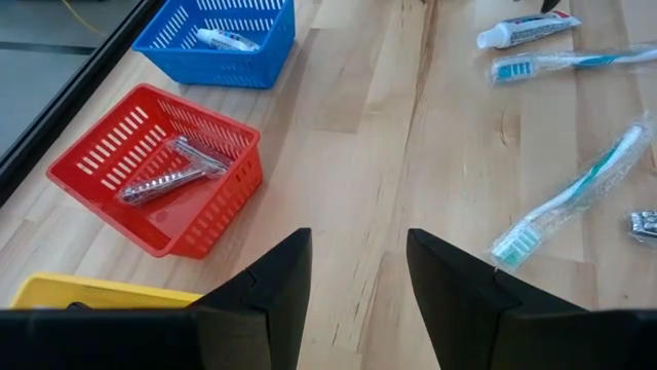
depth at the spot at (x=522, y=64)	300 millimetres
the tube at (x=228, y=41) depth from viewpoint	373 millimetres
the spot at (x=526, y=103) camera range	296 millimetres
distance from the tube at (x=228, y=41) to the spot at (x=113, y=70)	176 millimetres
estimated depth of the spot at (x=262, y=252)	266 millimetres
